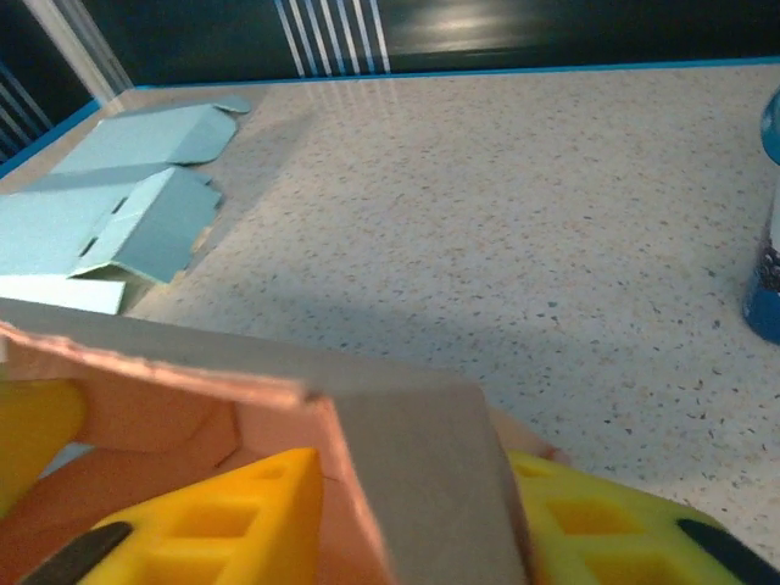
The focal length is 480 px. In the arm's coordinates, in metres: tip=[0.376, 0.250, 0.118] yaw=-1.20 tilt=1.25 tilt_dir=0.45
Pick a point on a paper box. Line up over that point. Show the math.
Paper box: at (396, 511)
Going straight down, the gripper lands: below the image
Gap right in the image ≈ 0.008 m
Gap up in the image ≈ -0.021 m, ignoring height (the point only appears above the landing spot because of the viewpoint)
Image right, in the arm's axes = (cos(yaw), sin(yaw)) = (cos(-1.20), sin(-1.20)) = (0.362, -0.932)
Image up, in the arm's axes = (-sin(yaw), cos(yaw)) = (0.932, 0.362)
Move = gap right × image right + gap up × image up = 0.008 × (0.362, -0.932) + (-0.021) × (0.932, 0.362) = (-0.017, -0.015) m
New position = tip + move = (0.376, 0.250) + (-0.017, -0.015) = (0.359, 0.235) m
Length of the move = √((-0.017)² + (-0.015)²) = 0.023 m
Lined up before the move (within 0.02 m)? 0.023 ≥ 0.02, so no
